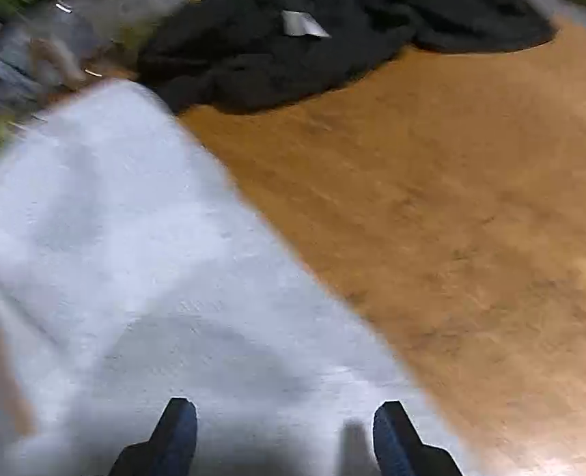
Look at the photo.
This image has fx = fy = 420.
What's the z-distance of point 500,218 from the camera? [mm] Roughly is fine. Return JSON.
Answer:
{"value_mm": 212}
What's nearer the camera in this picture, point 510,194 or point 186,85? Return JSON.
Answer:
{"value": "point 510,194"}
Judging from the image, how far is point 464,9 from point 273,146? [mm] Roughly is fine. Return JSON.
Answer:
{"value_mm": 265}
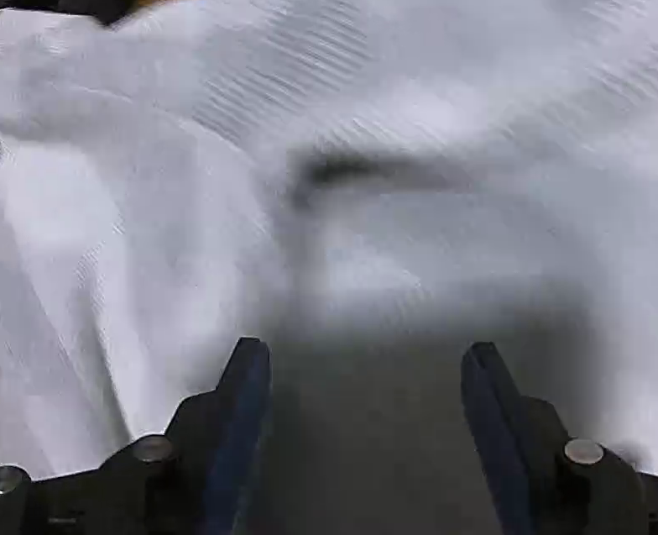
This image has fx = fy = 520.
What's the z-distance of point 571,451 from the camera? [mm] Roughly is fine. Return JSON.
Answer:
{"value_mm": 72}
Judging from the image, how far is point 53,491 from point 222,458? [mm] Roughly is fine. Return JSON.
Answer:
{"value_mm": 30}
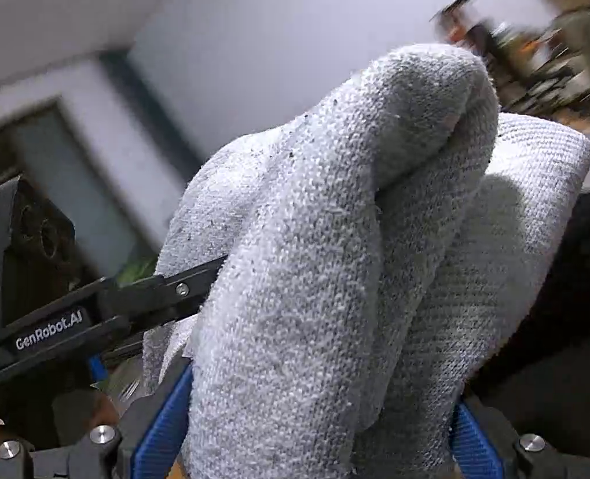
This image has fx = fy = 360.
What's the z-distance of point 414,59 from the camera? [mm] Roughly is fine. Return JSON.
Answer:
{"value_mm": 78}
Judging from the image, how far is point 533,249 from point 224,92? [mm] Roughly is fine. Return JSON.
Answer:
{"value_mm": 3032}
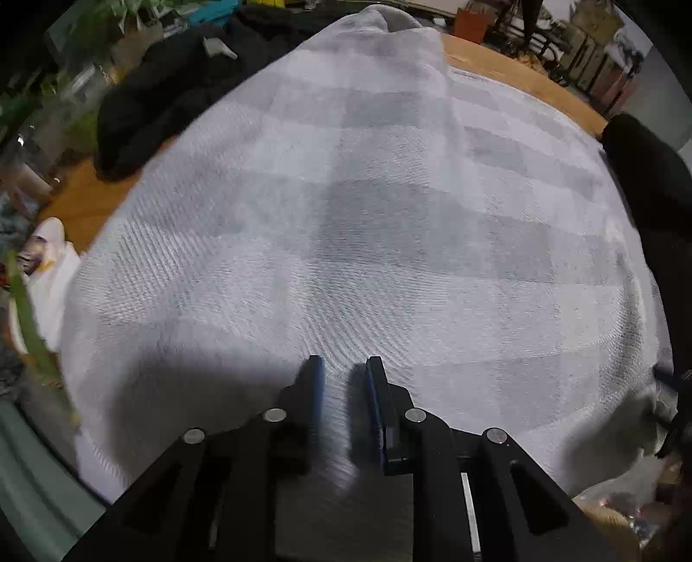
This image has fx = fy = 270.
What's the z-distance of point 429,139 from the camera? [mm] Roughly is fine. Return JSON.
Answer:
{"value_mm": 192}
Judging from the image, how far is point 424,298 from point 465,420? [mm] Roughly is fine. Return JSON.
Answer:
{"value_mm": 77}
